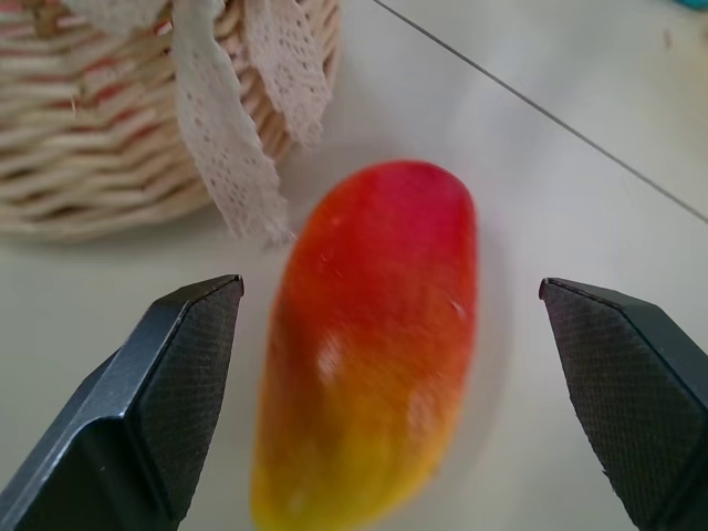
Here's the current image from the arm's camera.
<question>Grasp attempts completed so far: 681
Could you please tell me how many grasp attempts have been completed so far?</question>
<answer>681 grasp attempts</answer>
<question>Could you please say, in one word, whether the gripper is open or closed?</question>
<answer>Open</answer>
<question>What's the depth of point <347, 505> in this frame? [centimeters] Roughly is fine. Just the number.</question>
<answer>10</answer>
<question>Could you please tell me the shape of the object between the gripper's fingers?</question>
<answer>Elongated, rounded oval</answer>
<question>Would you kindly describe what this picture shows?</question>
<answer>A red, orange and yellow mango-like fruit lies on a pale surface between two dark gripper fingers, with a woven basket trimmed with lace ribbon behind it.</answer>
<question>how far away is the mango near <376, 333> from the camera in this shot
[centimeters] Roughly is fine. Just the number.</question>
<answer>10</answer>
